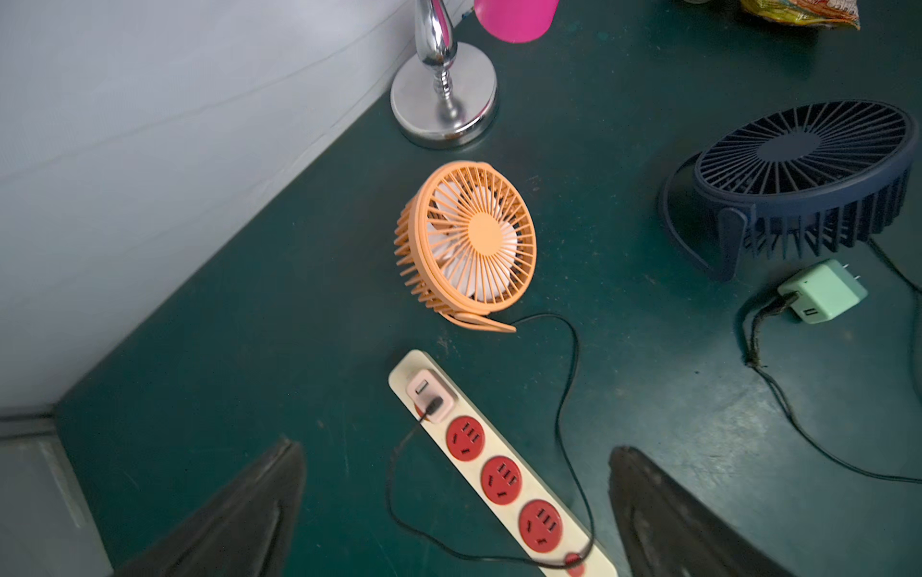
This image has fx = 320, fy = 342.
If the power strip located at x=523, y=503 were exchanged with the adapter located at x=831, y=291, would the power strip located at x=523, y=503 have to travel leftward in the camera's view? no
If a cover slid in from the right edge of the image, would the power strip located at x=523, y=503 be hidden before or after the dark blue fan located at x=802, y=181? after
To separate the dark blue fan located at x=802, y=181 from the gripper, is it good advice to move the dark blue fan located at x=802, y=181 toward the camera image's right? yes
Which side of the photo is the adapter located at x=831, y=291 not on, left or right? left
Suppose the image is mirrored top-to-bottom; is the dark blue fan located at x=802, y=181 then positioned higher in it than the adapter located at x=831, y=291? no
